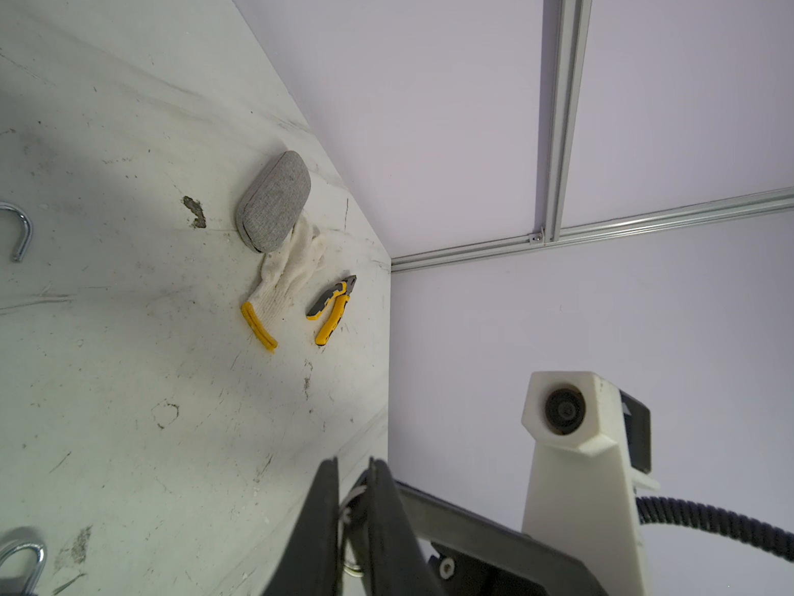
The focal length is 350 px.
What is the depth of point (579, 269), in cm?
78.3
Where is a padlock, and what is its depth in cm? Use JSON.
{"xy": [21, 546], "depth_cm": 18.6}
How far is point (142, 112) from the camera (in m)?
0.29
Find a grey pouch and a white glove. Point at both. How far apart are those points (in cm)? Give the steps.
Grey pouch: at (270, 207), depth ≈ 38.2 cm
White glove: at (290, 265), depth ≈ 44.2 cm
Difference in the image plane ≈ 5.7 cm
Depth difference = 44.2 − 38.2 = 6.0 cm
Straight-line distance = √(difference in the image plane² + depth difference²) = √(5.7² + 6.0²) = 8.3 cm
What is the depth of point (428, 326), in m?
0.87
